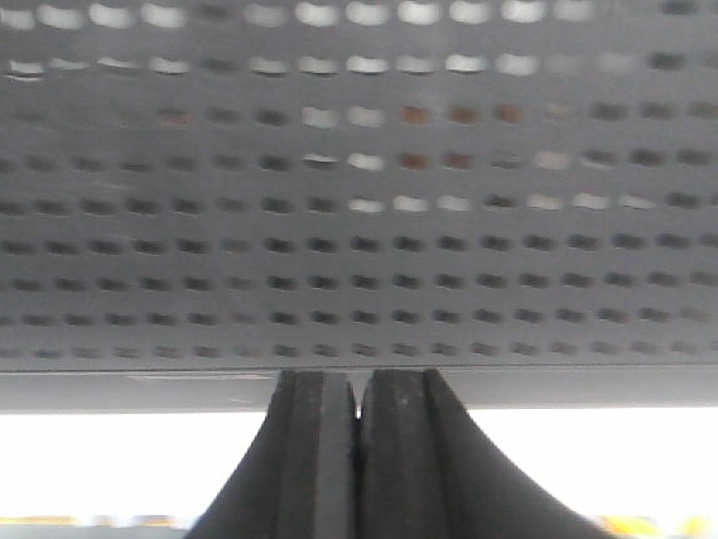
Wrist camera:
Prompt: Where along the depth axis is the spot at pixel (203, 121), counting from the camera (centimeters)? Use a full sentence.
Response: From the viewpoint of this photo, the spot at pixel (203, 121) is 20.8 cm away.

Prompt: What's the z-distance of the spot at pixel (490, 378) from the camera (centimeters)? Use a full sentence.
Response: The distance from the camera to the spot at pixel (490, 378) is 26.0 cm.

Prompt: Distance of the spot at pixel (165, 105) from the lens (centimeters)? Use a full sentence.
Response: The spot at pixel (165, 105) sits 20.5 cm from the camera.

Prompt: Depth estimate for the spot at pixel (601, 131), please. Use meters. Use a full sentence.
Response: Measured from the camera, the spot at pixel (601, 131) is 0.211 m away.

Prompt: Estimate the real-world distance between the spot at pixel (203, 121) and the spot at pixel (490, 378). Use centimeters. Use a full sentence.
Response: The distance of the spot at pixel (203, 121) from the spot at pixel (490, 378) is about 15.1 cm.

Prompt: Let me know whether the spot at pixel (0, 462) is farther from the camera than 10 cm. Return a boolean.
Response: True

